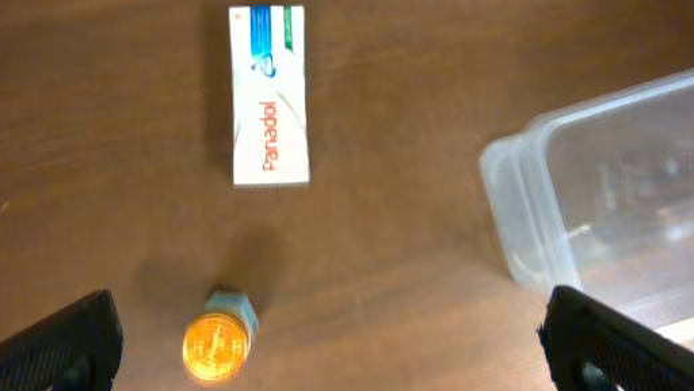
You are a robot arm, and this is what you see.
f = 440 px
Going 130mm along the direction the fingers point: short of the container located at (628, 181) still? Return a boolean.
Answer:
true
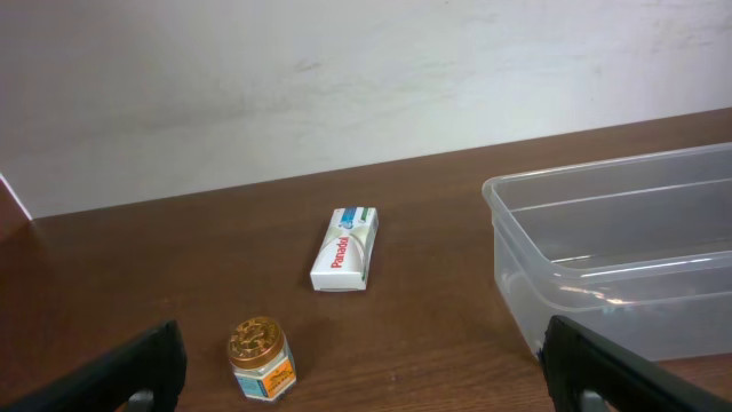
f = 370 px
Going 300mm along the direction the fingers point: short of the container located at (613, 227) still? Return a boolean.
Answer:
false
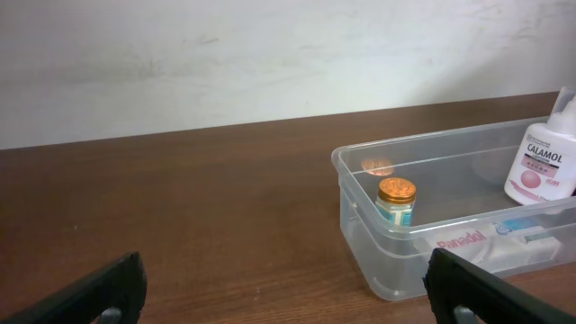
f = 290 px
Going 160mm along the direction the fingers point: short of the white bottle located at (541, 181) still? Return a boolean.
Answer:
true
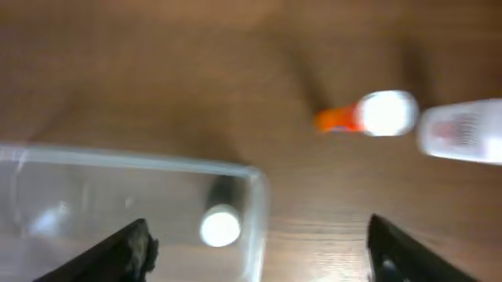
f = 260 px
Going 100mm along the direction the fingers point: short of the white bottle located at (459, 126) still? Return a boolean.
Answer:
true
